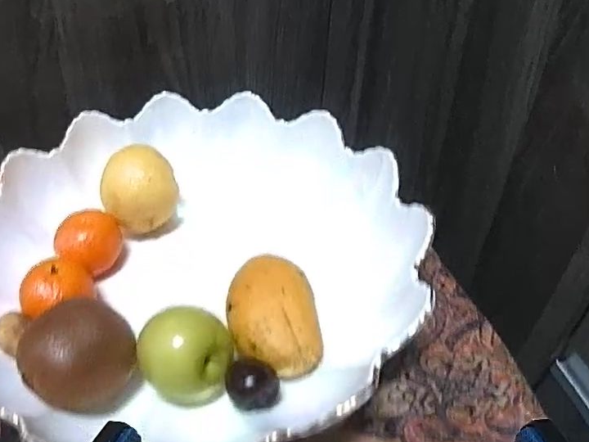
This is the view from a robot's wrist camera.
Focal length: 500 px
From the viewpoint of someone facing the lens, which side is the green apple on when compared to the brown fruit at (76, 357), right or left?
left
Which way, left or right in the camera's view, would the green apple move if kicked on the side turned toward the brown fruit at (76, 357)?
right
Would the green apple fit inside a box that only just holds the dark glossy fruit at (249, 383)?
no
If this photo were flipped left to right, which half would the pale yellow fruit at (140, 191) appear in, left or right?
right
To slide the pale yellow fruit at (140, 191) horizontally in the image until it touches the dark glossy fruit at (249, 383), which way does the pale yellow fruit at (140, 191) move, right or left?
right
